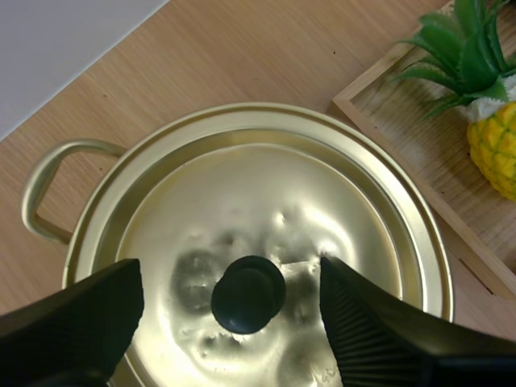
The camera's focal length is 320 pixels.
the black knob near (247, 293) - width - 2.3 centimeters
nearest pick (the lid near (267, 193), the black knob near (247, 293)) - the black knob
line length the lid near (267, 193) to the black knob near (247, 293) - 5.0 centimeters
